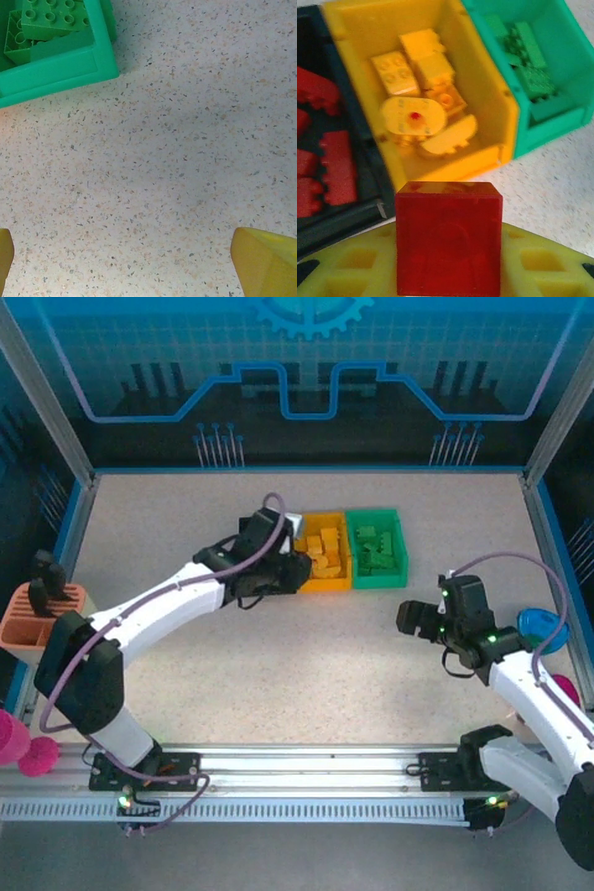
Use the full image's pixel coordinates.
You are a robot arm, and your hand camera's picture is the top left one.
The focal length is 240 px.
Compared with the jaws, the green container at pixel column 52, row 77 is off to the left.
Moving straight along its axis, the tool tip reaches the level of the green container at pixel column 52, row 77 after 13.1 cm.
